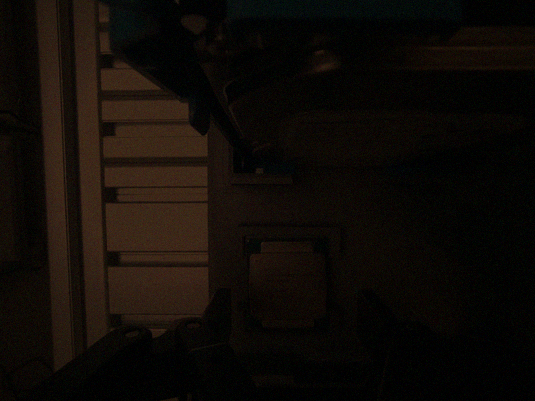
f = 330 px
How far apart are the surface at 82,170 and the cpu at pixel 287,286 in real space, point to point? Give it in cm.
14.3
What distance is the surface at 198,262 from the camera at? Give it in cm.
20.2
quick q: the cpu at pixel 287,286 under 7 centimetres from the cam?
No
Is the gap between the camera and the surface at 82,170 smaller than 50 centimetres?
Yes
